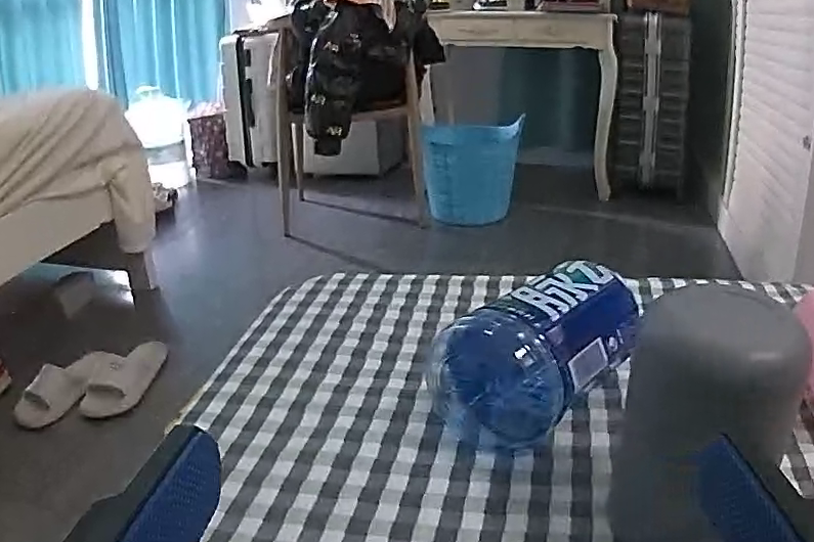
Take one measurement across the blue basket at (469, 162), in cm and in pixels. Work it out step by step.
Real size ~ 29.0 cm
Opposite edges: (426, 176), (514, 169)
Size in pixels = sqrt((514 - 426)**2 + (176 - 169)**2) = 88 px
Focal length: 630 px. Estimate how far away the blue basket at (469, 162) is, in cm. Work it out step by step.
Distance = focal length * real size / size in pixels = 630 * 29.0 / 88 = 207.6 cm
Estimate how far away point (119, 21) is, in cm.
309.3
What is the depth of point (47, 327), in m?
1.415
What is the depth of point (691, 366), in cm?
19.9
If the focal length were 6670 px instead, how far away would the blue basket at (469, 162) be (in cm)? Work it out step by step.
Distance = focal length * real size / size in pixels = 6670 * 29.0 / 88 = 2198.1 cm
